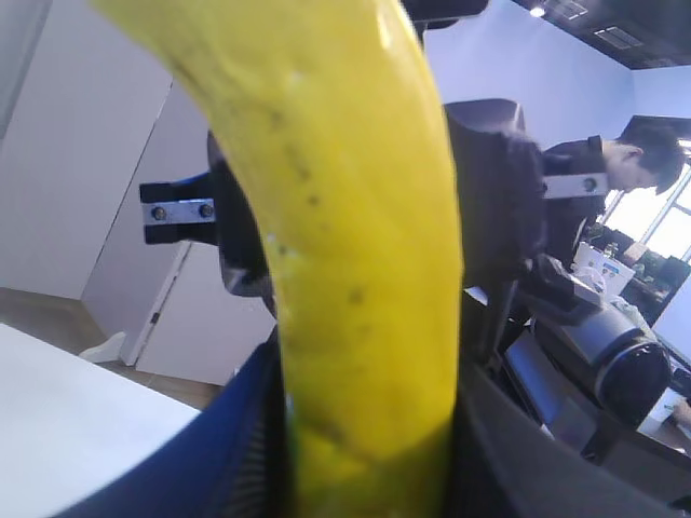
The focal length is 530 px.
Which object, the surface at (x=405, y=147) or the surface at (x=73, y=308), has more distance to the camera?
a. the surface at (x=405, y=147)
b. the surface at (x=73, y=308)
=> b. the surface at (x=73, y=308)
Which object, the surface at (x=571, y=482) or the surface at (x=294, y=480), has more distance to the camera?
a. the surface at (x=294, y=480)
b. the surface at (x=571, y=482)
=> a. the surface at (x=294, y=480)
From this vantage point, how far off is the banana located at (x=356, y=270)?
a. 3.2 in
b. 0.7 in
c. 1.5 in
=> a. 3.2 in
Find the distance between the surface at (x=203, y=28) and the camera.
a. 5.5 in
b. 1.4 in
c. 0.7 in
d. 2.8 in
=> d. 2.8 in
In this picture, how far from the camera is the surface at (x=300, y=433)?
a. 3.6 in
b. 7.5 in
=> a. 3.6 in
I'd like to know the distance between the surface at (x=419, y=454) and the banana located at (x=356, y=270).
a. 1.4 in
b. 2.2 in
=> a. 1.4 in
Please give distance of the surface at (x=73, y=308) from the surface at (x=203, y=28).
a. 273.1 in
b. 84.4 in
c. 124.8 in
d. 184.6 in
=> b. 84.4 in
